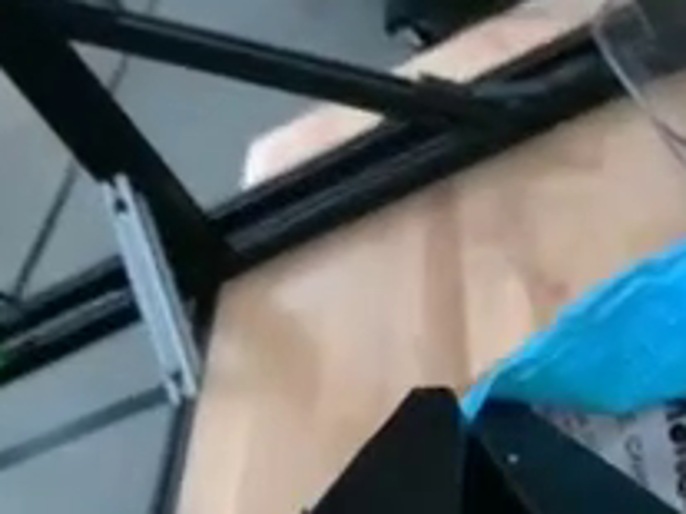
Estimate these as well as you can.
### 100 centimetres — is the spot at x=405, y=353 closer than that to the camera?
yes

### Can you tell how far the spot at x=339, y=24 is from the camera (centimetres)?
Its depth is about 312.1 centimetres.

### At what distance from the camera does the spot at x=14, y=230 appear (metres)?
Around 3.232 metres.

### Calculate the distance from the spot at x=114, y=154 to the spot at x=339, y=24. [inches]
approx 98.8 inches

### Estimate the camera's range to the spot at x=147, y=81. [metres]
Somewhere near 3.675 metres.

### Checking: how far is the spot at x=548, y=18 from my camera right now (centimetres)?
The spot at x=548, y=18 sits about 75.9 centimetres away.

